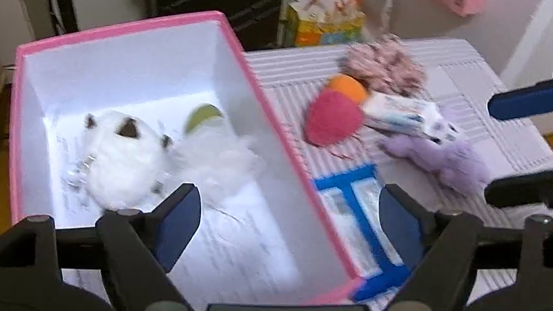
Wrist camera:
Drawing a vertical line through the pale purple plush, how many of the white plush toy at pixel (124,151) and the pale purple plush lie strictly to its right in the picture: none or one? none
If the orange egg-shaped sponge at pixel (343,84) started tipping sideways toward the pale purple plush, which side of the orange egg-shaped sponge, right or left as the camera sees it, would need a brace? right
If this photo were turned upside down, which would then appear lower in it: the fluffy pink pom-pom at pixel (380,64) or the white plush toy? the fluffy pink pom-pom
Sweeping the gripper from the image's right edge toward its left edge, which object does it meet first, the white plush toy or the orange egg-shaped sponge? the orange egg-shaped sponge
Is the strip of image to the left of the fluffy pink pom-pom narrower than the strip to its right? no
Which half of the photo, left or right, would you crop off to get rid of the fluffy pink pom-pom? right
